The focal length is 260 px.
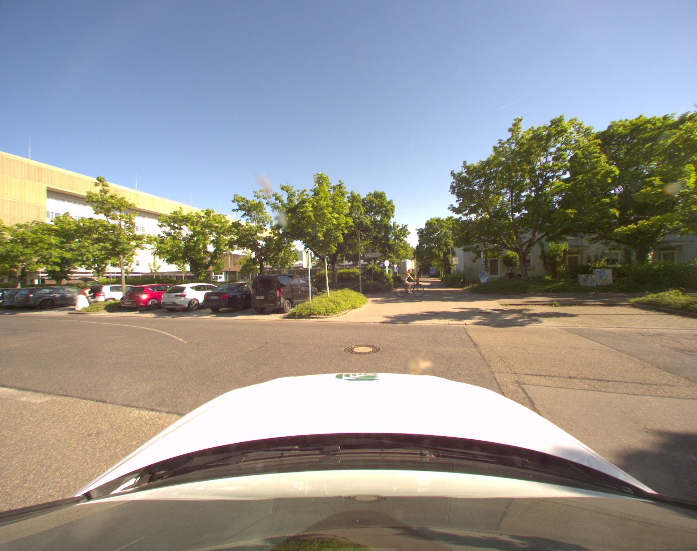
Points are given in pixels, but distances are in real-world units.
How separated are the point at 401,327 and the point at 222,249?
78.9ft

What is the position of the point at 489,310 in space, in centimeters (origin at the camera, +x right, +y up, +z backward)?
(542, -144, -1039)

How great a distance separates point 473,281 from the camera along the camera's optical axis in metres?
25.8

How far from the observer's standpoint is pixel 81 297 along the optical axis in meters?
15.9

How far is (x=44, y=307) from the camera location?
17497 mm

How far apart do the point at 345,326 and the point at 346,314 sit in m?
2.42

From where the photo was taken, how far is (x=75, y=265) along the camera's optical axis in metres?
28.9

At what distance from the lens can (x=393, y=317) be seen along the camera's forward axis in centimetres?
1003

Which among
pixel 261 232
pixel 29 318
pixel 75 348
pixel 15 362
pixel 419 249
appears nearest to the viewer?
pixel 15 362

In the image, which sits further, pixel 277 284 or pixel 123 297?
pixel 123 297

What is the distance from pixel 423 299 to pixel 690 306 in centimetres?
957

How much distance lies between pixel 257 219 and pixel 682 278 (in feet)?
96.3

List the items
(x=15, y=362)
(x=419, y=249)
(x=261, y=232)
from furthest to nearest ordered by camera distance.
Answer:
(x=419, y=249)
(x=261, y=232)
(x=15, y=362)

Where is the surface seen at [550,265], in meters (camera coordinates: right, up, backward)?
(18.89, 0.81, -25.03)

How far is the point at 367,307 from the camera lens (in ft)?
40.8

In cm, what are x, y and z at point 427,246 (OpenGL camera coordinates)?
(1388, 507, -4859)

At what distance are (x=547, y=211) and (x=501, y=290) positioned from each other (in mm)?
7450

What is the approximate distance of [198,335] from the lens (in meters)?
7.65

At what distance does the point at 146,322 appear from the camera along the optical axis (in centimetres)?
1094

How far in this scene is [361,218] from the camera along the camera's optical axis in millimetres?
19053

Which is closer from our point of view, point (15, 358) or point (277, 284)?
point (15, 358)

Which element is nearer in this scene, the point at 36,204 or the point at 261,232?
the point at 261,232

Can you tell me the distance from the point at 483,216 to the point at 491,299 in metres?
11.6
